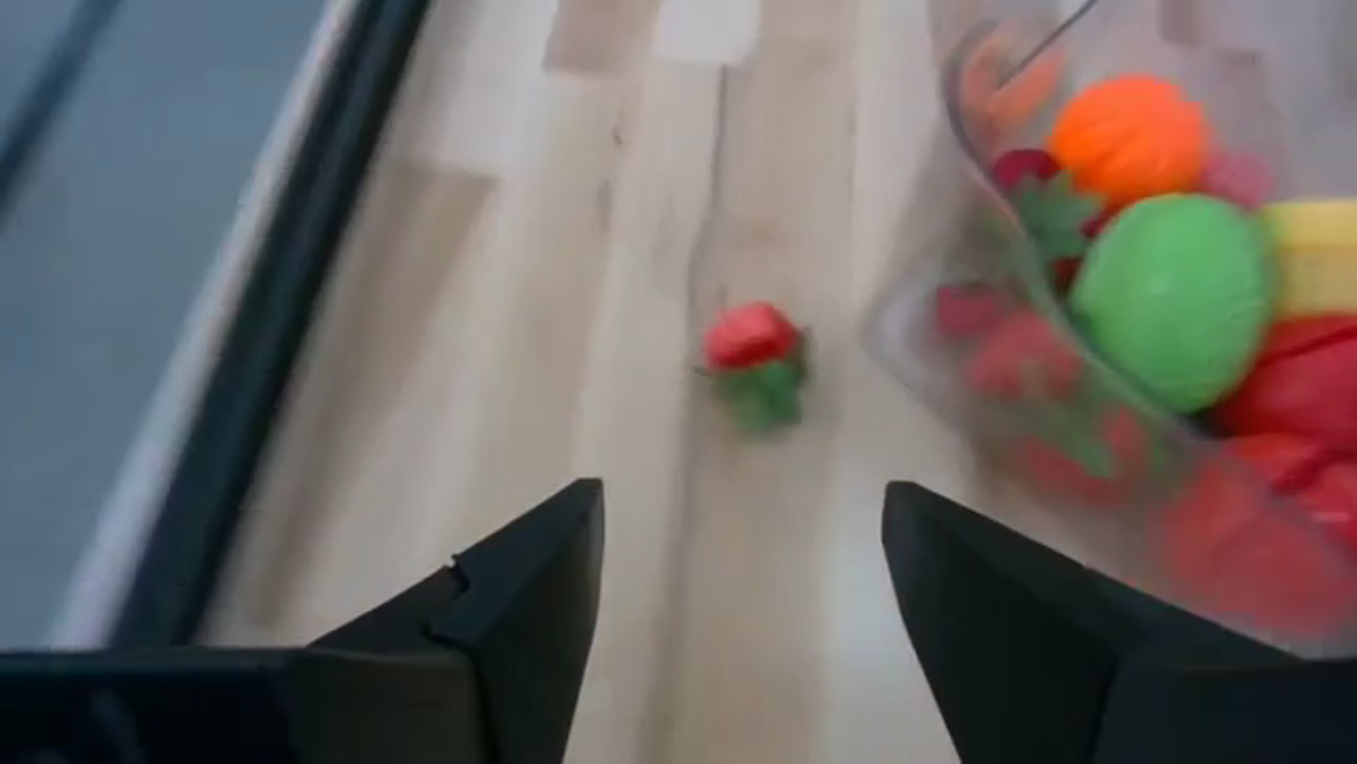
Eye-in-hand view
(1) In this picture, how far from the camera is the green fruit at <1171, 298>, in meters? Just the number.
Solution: 0.199
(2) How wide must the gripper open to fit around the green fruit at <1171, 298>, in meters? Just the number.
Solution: 0.053
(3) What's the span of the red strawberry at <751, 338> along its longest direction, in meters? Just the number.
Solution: 0.028
